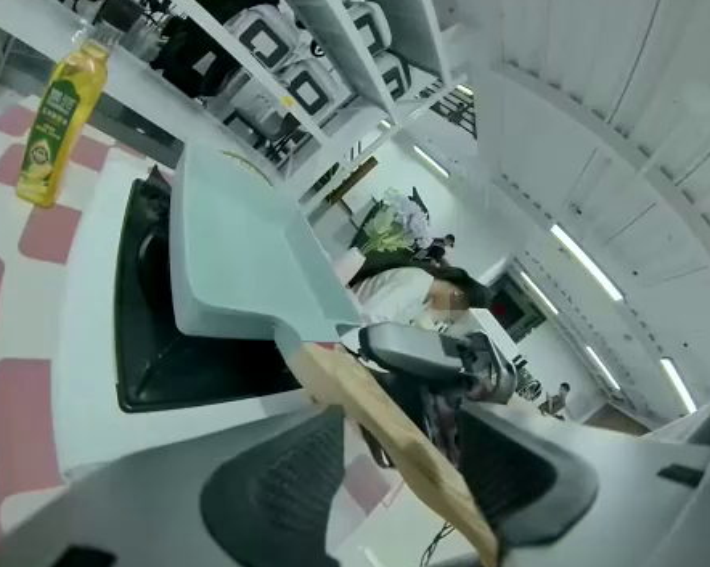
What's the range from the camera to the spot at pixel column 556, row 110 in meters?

About 1.3 metres from the camera.

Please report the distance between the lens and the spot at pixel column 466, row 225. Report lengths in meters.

The camera is 4.4 metres from the spot at pixel column 466, row 225.

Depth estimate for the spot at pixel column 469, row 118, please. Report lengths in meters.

I'd estimate 3.7 metres.

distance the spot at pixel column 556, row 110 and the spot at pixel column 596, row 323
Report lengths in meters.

That's roughly 3.9 metres.

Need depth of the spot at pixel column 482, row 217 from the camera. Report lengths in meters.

It's 4.3 metres away.

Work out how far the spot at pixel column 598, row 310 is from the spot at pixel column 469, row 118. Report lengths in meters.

4.2 metres or so.

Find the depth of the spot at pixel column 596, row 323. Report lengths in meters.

Estimated at 3.0 metres.

